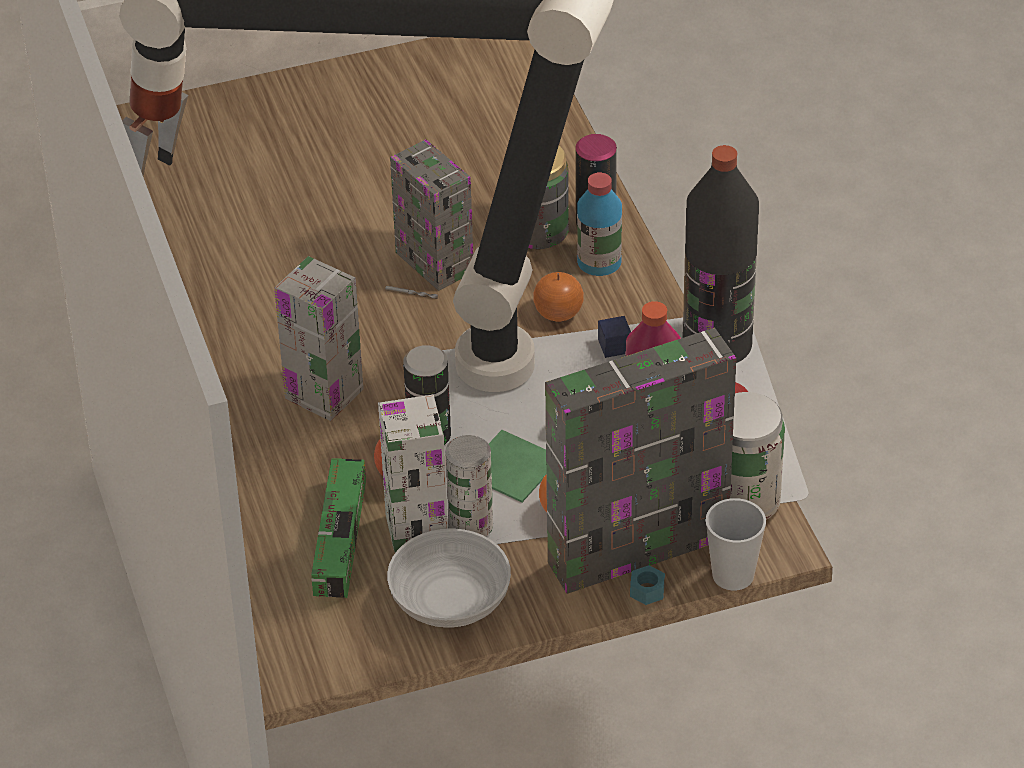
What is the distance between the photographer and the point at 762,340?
194.22 inches

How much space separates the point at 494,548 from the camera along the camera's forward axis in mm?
3620

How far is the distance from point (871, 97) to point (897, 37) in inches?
6.93

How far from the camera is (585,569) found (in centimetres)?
360.1

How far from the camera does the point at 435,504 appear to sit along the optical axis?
3.62 meters

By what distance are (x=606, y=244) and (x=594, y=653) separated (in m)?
0.76

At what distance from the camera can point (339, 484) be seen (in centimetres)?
369.8

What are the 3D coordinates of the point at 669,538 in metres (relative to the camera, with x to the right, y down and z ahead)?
(0.184, 0.180, 3.628)

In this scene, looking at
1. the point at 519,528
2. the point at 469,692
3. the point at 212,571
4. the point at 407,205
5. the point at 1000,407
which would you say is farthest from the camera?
the point at 1000,407

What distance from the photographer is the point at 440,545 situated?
3.64 metres

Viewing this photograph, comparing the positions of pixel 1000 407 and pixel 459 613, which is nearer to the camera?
pixel 459 613

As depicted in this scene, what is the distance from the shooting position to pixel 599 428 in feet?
11.31

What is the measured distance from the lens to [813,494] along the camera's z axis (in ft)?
15.39

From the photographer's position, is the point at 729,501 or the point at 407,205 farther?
the point at 407,205

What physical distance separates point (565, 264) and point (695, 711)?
29.23 inches

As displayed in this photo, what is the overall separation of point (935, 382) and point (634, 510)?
4.592ft

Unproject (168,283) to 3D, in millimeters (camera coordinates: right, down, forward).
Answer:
(-361, -105, 3263)
